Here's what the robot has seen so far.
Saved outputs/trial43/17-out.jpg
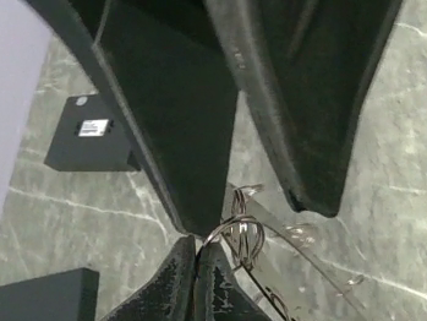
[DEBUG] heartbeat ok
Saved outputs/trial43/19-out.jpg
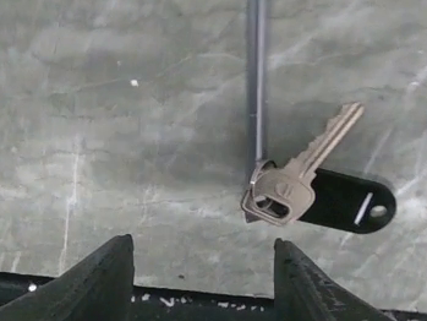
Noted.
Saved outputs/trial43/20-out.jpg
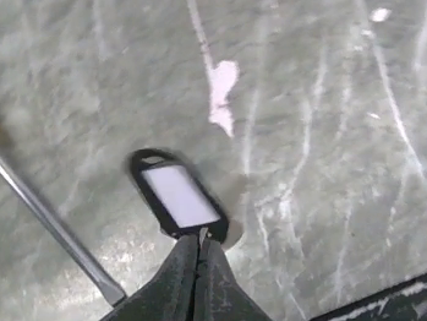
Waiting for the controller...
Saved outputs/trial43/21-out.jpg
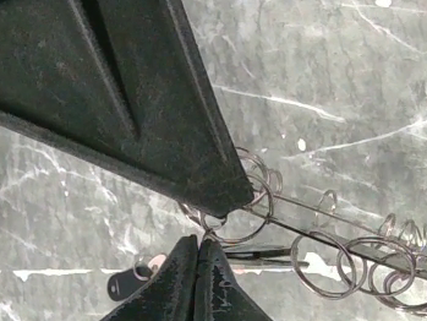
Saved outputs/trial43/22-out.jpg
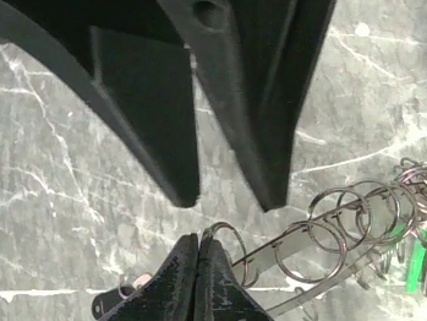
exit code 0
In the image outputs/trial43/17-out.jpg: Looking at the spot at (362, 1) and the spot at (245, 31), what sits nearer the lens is the spot at (245, 31).
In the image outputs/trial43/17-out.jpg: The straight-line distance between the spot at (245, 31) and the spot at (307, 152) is 0.029 meters.
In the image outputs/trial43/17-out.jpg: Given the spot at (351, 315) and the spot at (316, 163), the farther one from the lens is the spot at (351, 315).
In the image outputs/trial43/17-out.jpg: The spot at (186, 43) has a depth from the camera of 0.174 meters.
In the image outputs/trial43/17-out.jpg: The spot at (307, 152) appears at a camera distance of 0.117 meters.
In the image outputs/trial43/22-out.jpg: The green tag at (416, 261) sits 0.308 meters from the camera.
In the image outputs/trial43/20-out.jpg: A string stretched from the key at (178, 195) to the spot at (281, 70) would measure 0.073 meters.
